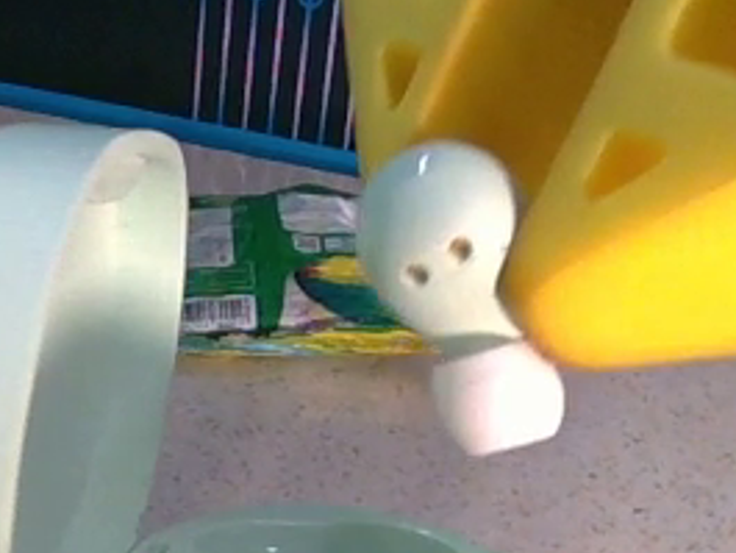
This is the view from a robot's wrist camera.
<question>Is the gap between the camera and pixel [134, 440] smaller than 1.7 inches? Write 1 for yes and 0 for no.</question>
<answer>0</answer>
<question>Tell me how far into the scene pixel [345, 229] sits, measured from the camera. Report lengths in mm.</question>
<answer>501 millimeters</answer>
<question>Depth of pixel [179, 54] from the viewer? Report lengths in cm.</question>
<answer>75.5 centimeters</answer>
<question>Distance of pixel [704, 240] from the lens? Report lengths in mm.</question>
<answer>79 millimeters</answer>
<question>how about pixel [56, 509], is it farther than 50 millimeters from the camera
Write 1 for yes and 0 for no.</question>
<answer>1</answer>
